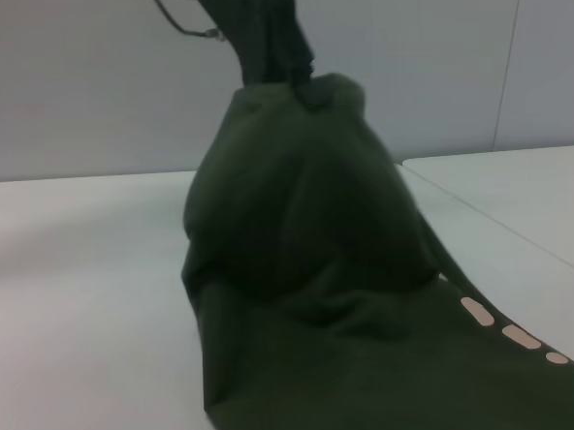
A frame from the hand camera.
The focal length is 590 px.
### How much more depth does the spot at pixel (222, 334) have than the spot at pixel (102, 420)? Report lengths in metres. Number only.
0.068

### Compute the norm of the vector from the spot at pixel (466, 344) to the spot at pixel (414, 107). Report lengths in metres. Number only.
0.564

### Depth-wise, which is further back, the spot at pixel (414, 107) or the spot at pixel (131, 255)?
spot at pixel (414, 107)

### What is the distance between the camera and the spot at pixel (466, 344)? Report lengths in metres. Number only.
0.426

